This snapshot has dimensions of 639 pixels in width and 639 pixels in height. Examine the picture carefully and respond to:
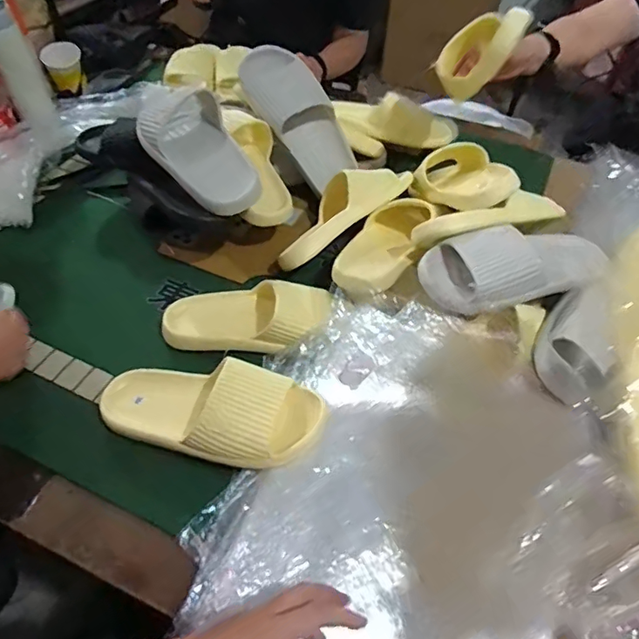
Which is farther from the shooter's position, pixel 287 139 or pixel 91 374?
pixel 287 139

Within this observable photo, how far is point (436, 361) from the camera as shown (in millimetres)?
613

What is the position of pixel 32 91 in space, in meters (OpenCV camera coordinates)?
(-0.511, -0.406, 0.914)

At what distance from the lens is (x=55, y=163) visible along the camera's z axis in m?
0.827

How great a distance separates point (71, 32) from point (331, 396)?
907mm

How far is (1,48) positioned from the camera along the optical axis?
31.84 inches

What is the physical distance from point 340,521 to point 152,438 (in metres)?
0.218

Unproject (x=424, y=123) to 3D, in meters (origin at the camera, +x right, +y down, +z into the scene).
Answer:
(0.181, -0.336, 0.874)

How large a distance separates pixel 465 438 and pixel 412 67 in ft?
6.280

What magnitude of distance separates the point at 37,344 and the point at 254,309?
268 millimetres

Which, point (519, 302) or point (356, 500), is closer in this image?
point (356, 500)

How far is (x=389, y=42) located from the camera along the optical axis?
6.830 ft

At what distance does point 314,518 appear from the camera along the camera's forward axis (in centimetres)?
49.2

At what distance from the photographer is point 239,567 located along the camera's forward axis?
0.456m

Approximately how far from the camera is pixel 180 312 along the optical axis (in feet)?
2.143

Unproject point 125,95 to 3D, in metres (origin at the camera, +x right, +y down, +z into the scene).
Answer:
(-0.346, -0.401, 0.916)

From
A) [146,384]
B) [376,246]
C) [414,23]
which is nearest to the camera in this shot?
[146,384]

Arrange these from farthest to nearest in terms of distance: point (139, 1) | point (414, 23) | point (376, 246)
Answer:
point (414, 23) > point (139, 1) > point (376, 246)

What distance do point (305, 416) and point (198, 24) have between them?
1.288 meters

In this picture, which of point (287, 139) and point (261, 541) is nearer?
point (261, 541)

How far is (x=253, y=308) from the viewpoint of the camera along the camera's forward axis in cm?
66.0

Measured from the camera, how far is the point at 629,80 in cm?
108.7

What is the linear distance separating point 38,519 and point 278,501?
239 millimetres
